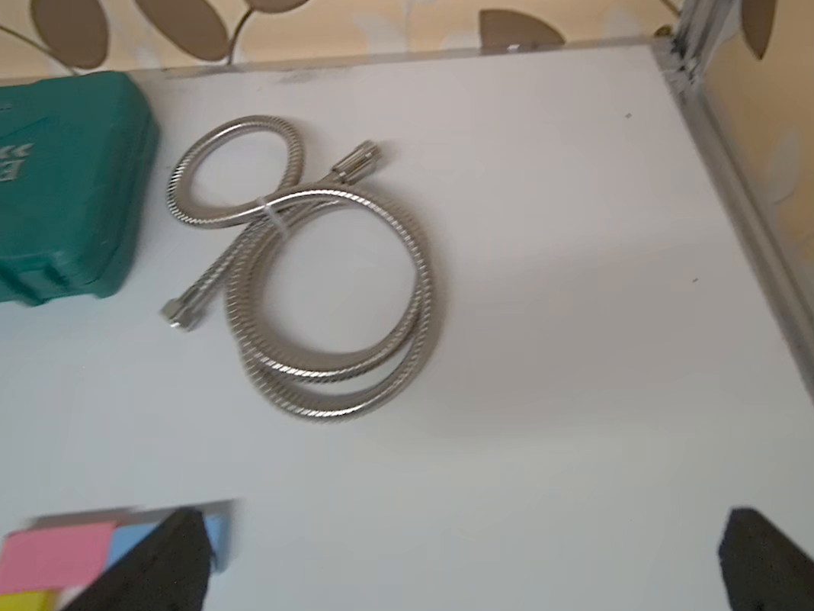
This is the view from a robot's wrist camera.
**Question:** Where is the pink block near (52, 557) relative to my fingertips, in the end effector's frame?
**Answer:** left by 23.2 cm, down by 18.9 cm, forward by 12.7 cm

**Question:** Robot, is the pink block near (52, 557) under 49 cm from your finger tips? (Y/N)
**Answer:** Y

